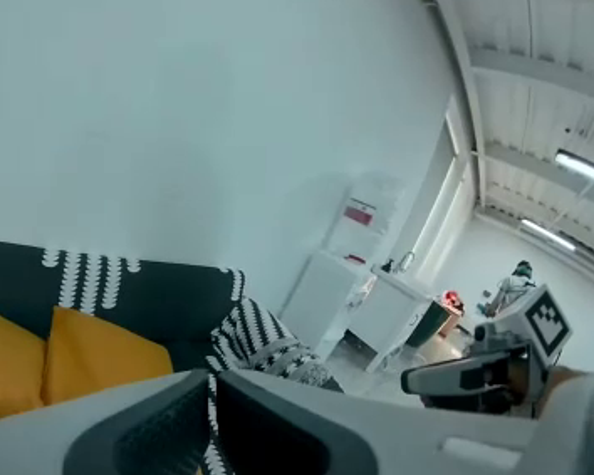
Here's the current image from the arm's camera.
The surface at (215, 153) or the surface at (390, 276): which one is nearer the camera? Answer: the surface at (215, 153)
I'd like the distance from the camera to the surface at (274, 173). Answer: roughly 1046 mm
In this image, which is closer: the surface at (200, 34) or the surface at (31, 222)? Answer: the surface at (31, 222)
